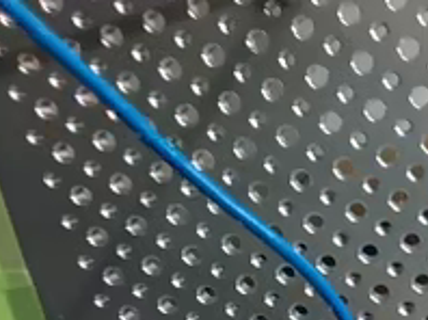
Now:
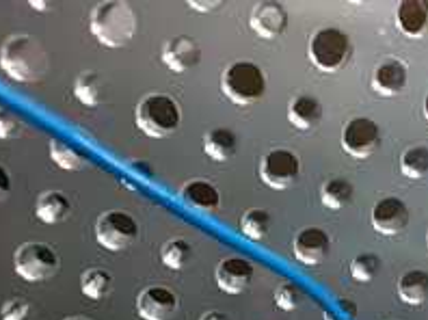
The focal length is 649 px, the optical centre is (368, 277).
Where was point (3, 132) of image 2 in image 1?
[392, 272]
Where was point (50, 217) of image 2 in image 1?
[403, 312]
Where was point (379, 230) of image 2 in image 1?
out of view
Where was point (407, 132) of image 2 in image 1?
out of view
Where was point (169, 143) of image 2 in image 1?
out of view
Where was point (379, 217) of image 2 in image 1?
out of view
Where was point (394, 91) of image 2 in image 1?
out of view
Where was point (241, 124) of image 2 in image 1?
out of view
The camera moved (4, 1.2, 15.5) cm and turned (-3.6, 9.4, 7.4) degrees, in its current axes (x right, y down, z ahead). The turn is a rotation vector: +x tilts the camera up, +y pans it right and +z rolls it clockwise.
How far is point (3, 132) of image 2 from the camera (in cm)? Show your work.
Same point in image 1: (392, 272)
Lens distortion: small
With the camera's turn undone = (392, 272) rotated by (3.6, -9.4, -7.4) degrees = (282, 235)
Disparity in x = 282 − 3 = 279 px
Pixels from centre = 282 − 368 = -86 px
Depth = (focal length × move right − pixels from centre × move ahead) / disparity = (649 × 4 − (-86) × 15.5) / 279 = (2596 − (-1333)) / 279 = 3929 / 279 = 14.1 cm
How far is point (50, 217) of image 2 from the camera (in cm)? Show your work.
Same point in image 1: (403, 312)
Lens distortion: small
With the camera's turn undone = (403, 312) rotated by (3.6, -9.4, -7.4) degrees = (298, 273)
Disparity in x = 298 − 50 = 248 px
Pixels from centre = 298 − 368 = -70 px
Depth = (focal length × move right − pixels from centre × move ahead) / disparity = (649 × 4 − (-70) × 15.5) / 248 = (2596 − (-1085)) / 248 = 3681 / 248 = 14.8 cm
